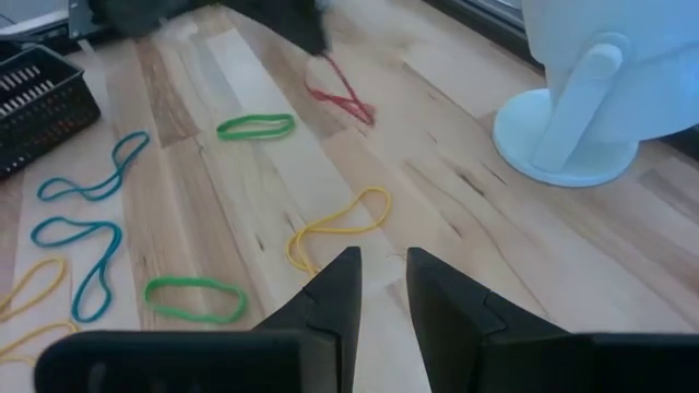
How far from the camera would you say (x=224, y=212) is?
0.29 metres

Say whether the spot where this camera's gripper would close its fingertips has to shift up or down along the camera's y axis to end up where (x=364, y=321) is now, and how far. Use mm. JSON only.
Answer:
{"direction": "down", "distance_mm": 58}

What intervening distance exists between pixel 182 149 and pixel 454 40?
310 millimetres

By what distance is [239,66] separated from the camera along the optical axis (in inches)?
16.48

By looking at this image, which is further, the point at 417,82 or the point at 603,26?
the point at 417,82

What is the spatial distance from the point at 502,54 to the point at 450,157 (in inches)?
6.27

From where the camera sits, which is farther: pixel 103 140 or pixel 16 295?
pixel 103 140

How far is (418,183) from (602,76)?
0.14 m

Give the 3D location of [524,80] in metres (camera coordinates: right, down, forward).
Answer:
(0.166, -0.115, 0.339)

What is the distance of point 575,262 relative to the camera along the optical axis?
8.91 inches

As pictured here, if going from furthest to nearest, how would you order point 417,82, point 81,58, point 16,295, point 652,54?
point 81,58, point 417,82, point 16,295, point 652,54

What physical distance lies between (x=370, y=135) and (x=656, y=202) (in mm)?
217

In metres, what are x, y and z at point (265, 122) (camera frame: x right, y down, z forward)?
(-0.084, -0.075, 0.348)

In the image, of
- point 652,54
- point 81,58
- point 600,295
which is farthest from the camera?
point 81,58

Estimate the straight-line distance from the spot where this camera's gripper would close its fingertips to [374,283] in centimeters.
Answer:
13.2

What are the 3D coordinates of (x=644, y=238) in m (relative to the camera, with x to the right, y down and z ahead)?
(0.192, 0.026, 0.230)

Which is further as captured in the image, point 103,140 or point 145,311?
point 103,140

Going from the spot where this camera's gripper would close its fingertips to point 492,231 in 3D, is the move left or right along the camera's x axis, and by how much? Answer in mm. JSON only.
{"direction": "right", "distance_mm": 88}

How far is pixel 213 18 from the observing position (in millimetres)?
506

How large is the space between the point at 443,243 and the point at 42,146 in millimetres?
398

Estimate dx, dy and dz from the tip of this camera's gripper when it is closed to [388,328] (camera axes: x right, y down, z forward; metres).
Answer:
(0.012, 0.060, 0.107)

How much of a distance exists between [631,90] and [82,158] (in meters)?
0.45

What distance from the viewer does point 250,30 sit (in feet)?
1.54

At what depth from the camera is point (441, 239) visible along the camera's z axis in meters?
0.25

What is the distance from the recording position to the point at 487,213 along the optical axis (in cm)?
25.6

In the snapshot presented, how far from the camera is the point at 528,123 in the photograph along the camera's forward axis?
0.951 feet

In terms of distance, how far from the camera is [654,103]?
19.0 centimetres
